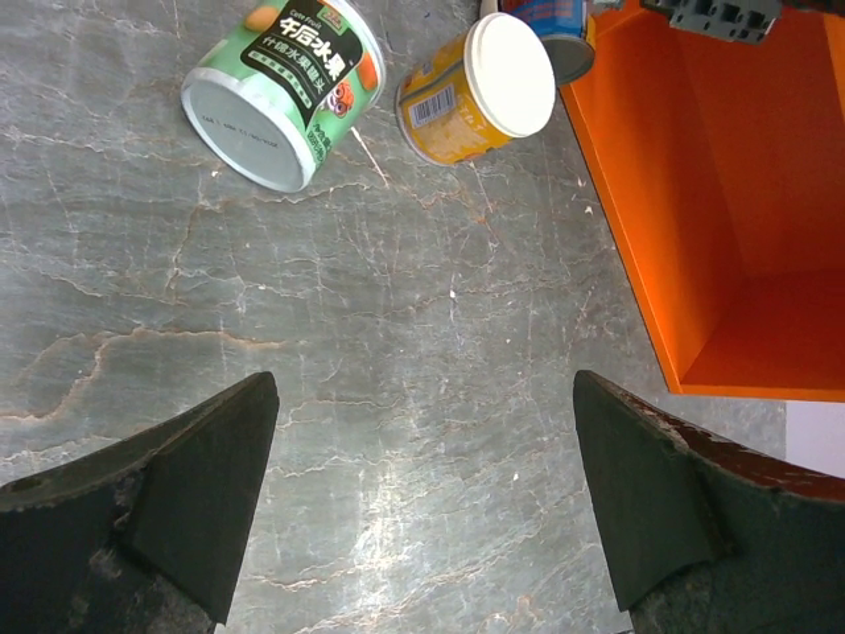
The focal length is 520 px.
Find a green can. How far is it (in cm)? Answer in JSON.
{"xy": [277, 93], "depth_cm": 20.3}
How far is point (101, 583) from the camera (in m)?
0.071
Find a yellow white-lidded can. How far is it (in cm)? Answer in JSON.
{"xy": [482, 95], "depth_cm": 26.9}
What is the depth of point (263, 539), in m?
0.251
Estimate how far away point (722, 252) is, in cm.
58.4
